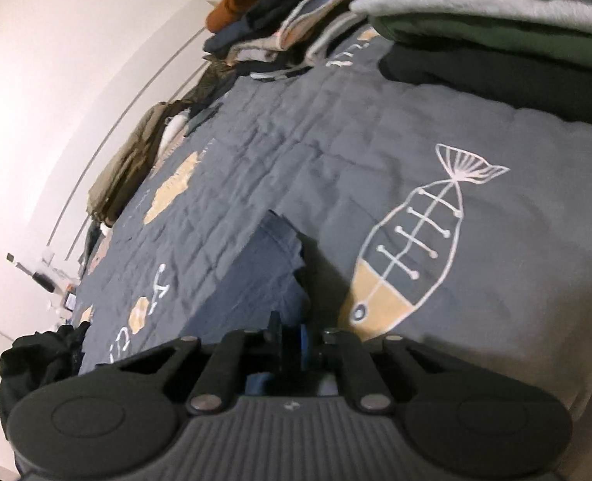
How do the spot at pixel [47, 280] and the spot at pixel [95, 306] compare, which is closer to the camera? the spot at pixel [95, 306]
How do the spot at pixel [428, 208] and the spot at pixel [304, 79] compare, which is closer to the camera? the spot at pixel [428, 208]
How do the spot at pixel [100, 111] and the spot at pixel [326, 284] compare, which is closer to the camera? the spot at pixel [326, 284]
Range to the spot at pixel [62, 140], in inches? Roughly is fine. 46 inches
